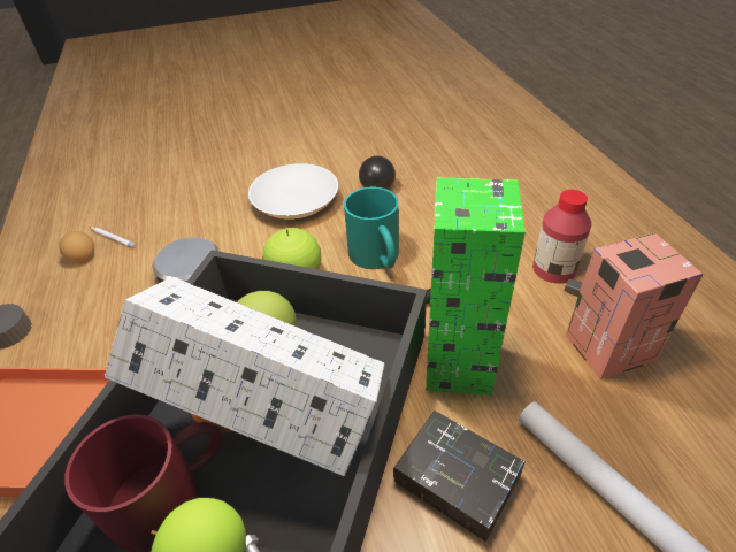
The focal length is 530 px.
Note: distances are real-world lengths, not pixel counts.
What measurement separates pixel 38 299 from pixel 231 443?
1.186 ft

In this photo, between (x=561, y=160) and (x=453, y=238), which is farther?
(x=561, y=160)

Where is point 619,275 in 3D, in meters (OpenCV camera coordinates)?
(0.231, -0.001, 0.486)

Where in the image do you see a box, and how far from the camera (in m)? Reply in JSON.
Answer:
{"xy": [246, 372], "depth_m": 0.409}

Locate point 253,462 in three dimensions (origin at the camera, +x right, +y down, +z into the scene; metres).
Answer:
(-0.109, 0.179, 0.506)

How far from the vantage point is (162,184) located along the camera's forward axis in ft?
2.848

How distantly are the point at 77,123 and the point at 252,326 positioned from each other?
83.2 centimetres

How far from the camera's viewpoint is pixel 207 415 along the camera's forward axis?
422mm

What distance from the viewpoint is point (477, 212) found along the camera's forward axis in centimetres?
41.9

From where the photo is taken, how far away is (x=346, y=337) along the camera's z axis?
612 mm

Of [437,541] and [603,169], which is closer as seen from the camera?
[437,541]

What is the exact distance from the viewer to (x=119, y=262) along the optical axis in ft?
2.398

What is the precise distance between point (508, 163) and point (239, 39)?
0.833 metres

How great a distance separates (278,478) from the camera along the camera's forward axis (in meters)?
0.493

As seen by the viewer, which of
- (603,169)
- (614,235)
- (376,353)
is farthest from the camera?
(603,169)

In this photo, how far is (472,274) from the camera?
1.429 feet

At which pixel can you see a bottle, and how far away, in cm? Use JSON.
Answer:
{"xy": [562, 238], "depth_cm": 61.6}

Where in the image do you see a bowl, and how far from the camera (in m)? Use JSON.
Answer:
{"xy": [293, 191], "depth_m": 0.830}

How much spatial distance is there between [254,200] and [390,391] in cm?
42.4

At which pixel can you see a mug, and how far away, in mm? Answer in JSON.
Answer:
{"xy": [129, 470], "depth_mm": 492}

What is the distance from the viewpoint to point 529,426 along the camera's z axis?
50.7cm
